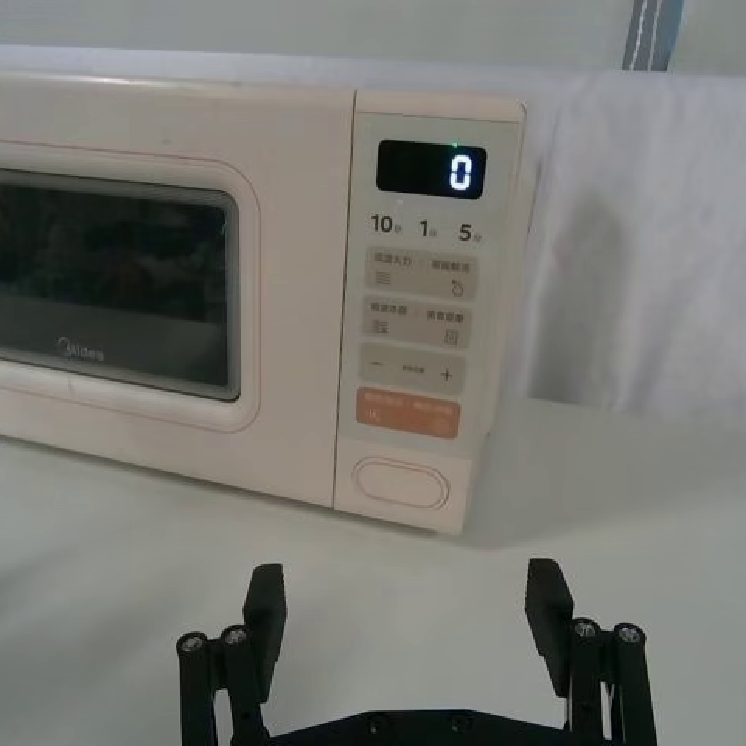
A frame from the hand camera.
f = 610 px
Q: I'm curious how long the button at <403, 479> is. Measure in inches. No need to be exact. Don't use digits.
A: Two inches
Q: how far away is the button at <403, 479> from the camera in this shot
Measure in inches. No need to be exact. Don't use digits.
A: Fourteen inches
